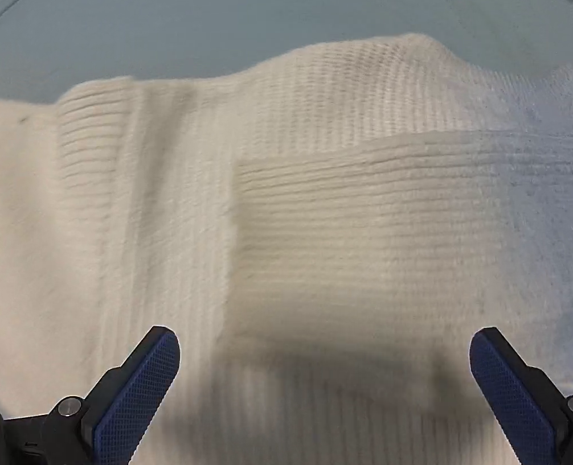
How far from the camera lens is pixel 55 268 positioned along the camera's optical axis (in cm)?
17.5

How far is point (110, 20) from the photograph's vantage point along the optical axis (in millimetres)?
275

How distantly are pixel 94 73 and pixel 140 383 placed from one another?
271 millimetres

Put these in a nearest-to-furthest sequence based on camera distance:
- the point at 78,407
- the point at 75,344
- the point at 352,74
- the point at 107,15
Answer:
the point at 78,407 → the point at 75,344 → the point at 352,74 → the point at 107,15

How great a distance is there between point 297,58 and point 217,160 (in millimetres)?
91

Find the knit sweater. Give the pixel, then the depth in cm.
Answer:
[321,197], 17.6 cm

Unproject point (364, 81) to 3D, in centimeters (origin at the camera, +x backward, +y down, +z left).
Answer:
(-20.4, -9.6, -4.8)

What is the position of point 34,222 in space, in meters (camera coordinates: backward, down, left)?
(-0.182, -0.005, 0.163)

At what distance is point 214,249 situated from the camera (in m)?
0.179

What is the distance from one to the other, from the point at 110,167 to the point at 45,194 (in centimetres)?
5.7

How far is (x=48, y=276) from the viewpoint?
0.173m

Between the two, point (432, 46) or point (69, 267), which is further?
point (432, 46)

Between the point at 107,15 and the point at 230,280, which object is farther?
the point at 107,15

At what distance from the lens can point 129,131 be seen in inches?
7.46

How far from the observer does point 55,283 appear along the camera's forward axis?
0.172 meters

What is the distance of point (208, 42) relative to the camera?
250 millimetres

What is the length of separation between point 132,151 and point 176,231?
5.6cm

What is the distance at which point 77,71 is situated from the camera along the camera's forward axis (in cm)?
25.1
